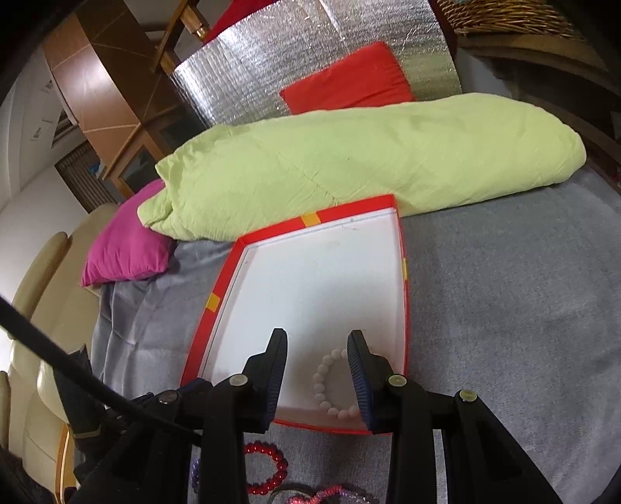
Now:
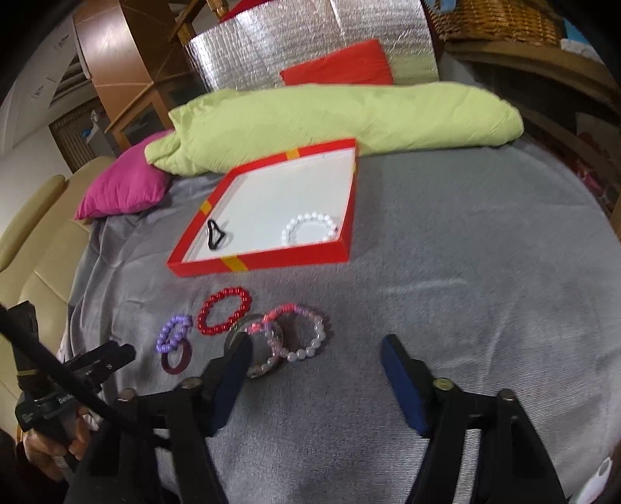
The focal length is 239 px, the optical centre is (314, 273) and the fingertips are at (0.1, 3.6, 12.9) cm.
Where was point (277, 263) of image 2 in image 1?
[313, 427]
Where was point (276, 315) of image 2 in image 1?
[319, 500]
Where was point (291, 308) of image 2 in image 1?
[336, 491]
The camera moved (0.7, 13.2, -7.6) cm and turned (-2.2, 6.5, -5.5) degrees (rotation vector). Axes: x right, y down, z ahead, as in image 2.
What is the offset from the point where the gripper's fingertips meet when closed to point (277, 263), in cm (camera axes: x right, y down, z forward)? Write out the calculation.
Same point in image 1: (313, 427)
Lens distortion: too large to triangulate
Depth ≈ 25.0 cm
Right of the camera = (x - centre x) * depth / focal length = (277 - 314) * 25.0 / 239 = -3.9 cm
Down from the camera = (y - centre y) * depth / focal length = (263 - 273) * 25.0 / 239 = -1.0 cm
Offset = (right, down, depth) - fingertips = (-3.9, -1.0, 25.0) - (0.1, 3.6, 12.9) = (-4.0, -4.6, 12.1) cm
If I closed now, would that point be between the fingertips? no
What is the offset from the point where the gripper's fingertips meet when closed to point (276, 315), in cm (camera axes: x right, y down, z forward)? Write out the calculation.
Same point in image 1: (319, 500)
Lens distortion: too large to triangulate
Depth ≈ 20.6 cm
Right of the camera = (x - centre x) * depth / focal length = (276 - 314) * 20.6 / 239 = -3.3 cm
Down from the camera = (y - centre y) * depth / focal length = (315 - 273) * 20.6 / 239 = 3.6 cm
Offset = (right, down, depth) - fingertips = (-3.3, 3.6, 20.6) - (0.1, 3.6, 12.9) = (-3.4, 0.0, 7.7) cm
If I closed now, would that point be between the fingertips? no
